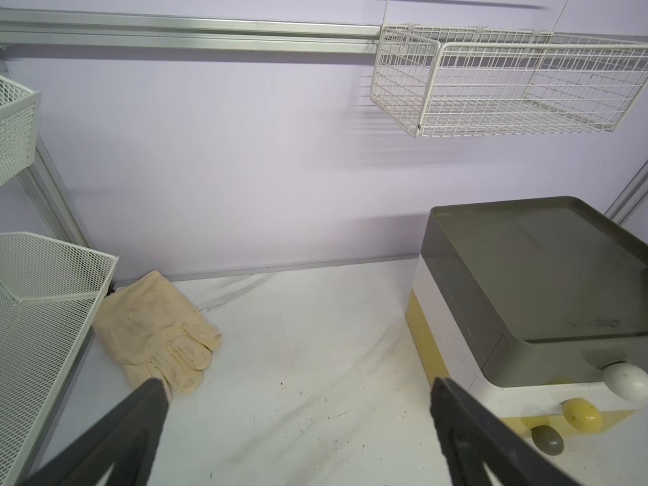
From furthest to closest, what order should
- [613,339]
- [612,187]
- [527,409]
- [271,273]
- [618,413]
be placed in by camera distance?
[612,187] → [271,273] → [618,413] → [527,409] → [613,339]

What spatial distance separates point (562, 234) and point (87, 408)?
661 mm

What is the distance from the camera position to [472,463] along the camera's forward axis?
0.272 feet

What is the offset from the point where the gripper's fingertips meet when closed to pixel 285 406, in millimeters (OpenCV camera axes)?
(-48, 167, 289)

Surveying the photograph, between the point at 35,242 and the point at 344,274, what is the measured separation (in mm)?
479

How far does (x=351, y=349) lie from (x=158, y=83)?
0.47m

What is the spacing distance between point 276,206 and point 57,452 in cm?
43.9

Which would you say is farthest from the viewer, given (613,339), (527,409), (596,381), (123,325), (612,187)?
(612,187)

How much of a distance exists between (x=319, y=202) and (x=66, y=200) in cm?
43.3

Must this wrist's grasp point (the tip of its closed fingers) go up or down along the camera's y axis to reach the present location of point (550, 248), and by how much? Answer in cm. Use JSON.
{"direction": "up", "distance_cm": 4.3}

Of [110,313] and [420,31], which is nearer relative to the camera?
[420,31]

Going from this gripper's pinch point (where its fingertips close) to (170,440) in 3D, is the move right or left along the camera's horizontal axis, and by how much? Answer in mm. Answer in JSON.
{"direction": "left", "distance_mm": 190}

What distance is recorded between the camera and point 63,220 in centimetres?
41.7

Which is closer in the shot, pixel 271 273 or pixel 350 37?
pixel 350 37

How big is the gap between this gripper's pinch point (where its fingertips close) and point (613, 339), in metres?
0.31

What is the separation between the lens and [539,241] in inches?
14.05

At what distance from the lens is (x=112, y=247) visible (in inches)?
19.46

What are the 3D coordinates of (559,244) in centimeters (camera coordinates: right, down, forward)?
(28.3, 0.2, 35.5)

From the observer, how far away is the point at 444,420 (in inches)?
3.67

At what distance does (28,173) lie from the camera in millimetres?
362

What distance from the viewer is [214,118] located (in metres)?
0.40

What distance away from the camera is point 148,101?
1.200ft

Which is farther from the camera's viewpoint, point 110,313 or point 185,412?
point 110,313

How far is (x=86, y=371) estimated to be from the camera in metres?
0.38

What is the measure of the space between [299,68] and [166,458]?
1.677 feet

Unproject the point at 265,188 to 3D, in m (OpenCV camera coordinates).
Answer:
(-0.108, -0.093, 0.491)

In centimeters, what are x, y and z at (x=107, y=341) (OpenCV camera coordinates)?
(-34.8, 14.8, 41.1)
